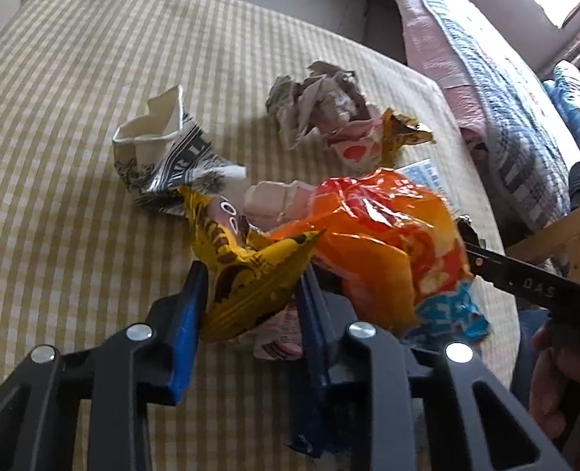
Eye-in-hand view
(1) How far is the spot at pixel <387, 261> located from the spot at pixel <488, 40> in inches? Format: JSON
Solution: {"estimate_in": 49.0}
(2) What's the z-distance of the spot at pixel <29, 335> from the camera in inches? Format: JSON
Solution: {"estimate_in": 4.5}
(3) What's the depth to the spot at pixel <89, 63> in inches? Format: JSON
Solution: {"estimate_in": 7.1}
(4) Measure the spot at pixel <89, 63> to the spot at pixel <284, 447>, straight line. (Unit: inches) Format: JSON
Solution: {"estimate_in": 11.1}
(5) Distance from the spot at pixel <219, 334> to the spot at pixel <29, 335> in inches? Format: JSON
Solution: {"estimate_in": 3.9}
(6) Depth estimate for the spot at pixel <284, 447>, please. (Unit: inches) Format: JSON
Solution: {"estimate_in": 6.1}
